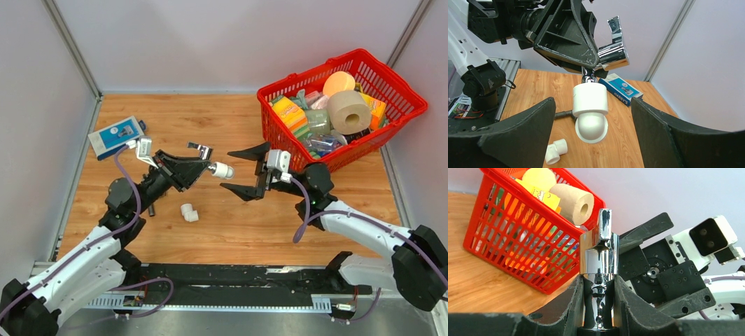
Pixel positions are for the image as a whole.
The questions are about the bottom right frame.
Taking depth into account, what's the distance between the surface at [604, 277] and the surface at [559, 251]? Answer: 34.5 centimetres
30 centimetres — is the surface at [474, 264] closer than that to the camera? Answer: No
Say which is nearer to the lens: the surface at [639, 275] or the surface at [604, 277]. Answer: The surface at [604, 277]
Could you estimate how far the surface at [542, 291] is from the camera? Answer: 53.6 centimetres
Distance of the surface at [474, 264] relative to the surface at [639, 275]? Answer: 41.5 centimetres
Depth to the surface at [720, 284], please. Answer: 39.6 centimetres
